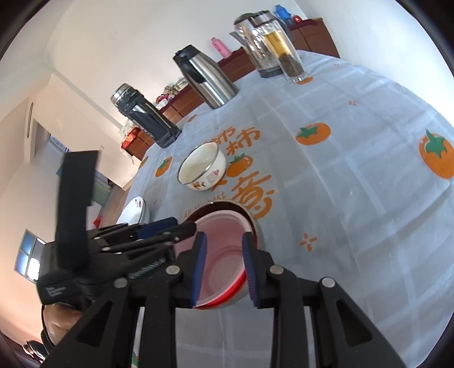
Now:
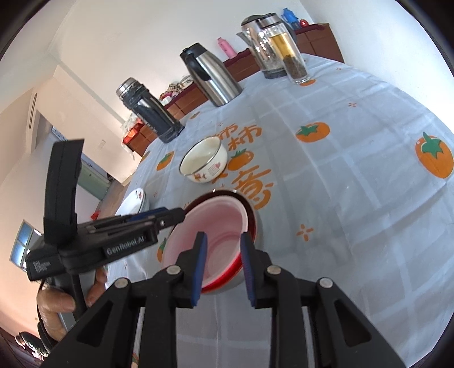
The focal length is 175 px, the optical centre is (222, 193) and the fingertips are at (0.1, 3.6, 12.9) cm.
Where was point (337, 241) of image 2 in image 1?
[341, 250]
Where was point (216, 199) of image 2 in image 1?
[218, 213]
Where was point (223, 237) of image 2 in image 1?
[226, 251]
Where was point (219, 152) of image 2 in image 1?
[217, 159]
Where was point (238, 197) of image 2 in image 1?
[239, 210]
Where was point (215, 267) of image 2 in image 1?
[219, 283]
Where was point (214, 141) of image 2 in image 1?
[211, 146]
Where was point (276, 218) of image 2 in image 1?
[278, 227]
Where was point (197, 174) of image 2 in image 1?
[196, 182]
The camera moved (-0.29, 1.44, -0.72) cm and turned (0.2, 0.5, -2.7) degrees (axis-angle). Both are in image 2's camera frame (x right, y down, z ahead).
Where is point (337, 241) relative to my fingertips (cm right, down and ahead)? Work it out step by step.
In image 1: (341, 250)
Lens distortion: too large to triangulate
Depth by eye: about 15.0 cm
Right of the camera: about 12.3 cm
Down from the camera: about 5.0 cm
From the fingertips = (right, down, depth) - fingertips = (12.3, 5.0, 15.0) - (0.1, 3.6, 12.9) = (12.2, 1.4, 2.1) cm
If I closed now, would that point be between the fingertips? no
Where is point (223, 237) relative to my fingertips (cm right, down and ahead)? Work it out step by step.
In image 1: (226, 251)
Lens distortion: too large to triangulate
Depth by eye: about 20.5 cm
Right of the camera = (x - centre x) * depth / focal length = (223 - 222) * 20.5 / 175 = 0.1 cm
Down from the camera = (y - centre y) * depth / focal length = (237 - 193) * 20.5 / 175 = 5.2 cm
From the fingertips = (right, down, depth) - fingertips = (0.1, 5.2, 20.5) - (0.1, 3.6, 12.9) = (0.0, 1.6, 7.6) cm
If I closed now, would that point be between the fingertips? no
